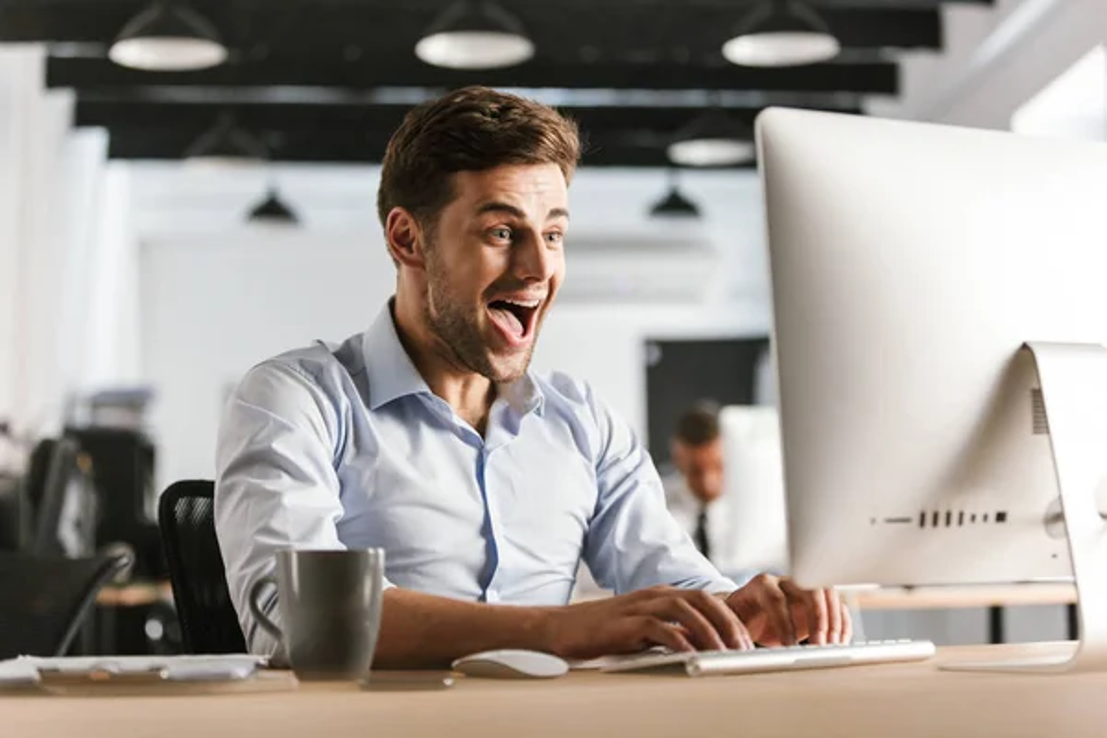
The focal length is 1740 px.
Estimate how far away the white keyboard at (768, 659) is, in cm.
152.1
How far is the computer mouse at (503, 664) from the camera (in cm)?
141.9
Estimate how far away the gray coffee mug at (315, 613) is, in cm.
136.6
